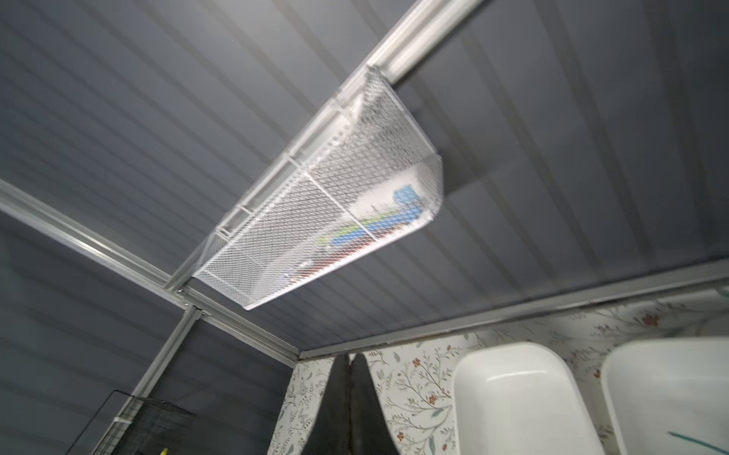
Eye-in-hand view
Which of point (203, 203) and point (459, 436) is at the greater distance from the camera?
point (203, 203)
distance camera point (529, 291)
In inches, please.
18.1 in
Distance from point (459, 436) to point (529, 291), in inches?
10.1 in
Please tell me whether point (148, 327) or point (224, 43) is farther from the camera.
point (148, 327)
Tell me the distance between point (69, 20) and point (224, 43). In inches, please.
7.9 in
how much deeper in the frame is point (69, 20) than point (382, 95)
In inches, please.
2.1 in
